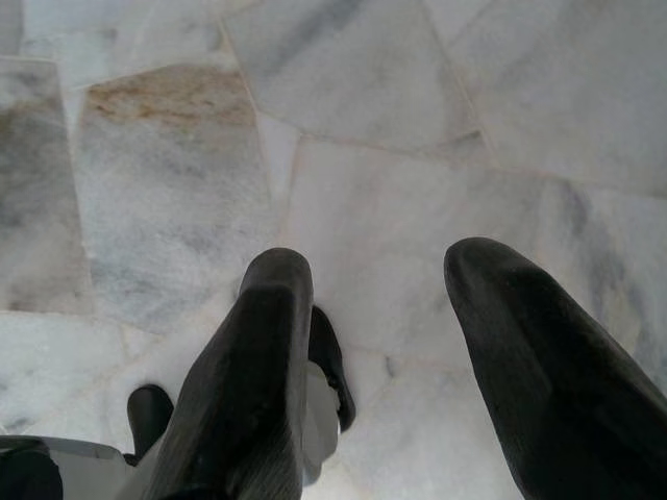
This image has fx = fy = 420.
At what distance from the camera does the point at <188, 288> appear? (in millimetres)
647 mm

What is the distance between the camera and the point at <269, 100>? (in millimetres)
654 mm

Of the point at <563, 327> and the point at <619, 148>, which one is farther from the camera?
the point at <619, 148>

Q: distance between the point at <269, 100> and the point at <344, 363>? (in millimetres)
420 mm

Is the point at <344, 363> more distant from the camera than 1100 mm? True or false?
false

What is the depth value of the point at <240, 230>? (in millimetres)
647 mm

